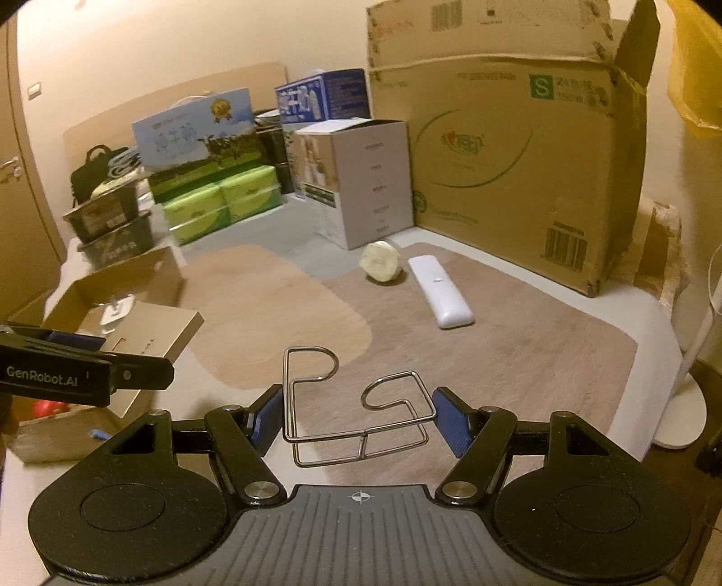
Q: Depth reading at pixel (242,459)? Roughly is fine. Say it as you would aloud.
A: Three inches
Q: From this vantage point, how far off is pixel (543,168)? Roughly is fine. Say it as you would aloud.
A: Twelve inches
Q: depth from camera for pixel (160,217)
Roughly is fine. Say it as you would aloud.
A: Twenty-nine inches
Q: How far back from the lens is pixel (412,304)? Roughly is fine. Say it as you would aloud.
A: Fifteen inches
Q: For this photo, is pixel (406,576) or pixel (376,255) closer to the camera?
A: Pixel (406,576)
